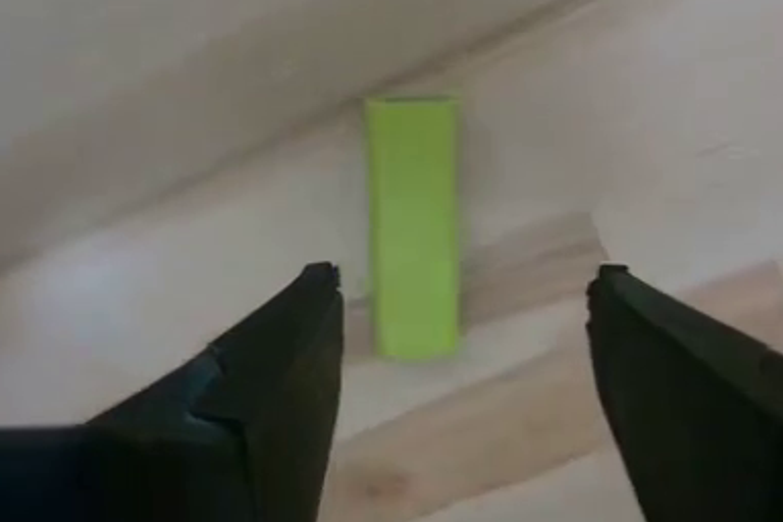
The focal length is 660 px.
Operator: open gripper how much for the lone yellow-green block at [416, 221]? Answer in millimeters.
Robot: 25
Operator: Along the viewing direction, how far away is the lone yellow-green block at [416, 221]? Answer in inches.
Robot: 7
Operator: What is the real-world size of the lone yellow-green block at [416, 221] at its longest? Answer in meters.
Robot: 0.08
